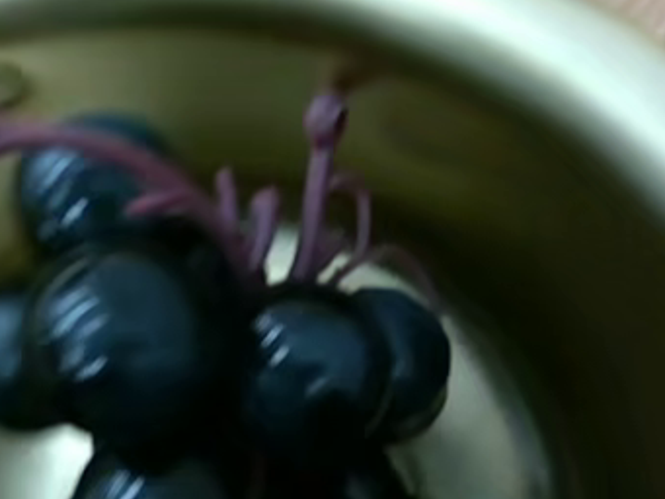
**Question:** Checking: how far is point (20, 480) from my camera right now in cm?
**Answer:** 13.8 cm

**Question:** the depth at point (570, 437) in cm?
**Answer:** 12.6 cm

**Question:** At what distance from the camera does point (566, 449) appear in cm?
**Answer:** 12.8 cm

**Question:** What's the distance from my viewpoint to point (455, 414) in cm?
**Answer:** 13.6 cm

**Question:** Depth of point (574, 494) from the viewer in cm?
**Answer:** 12.8 cm

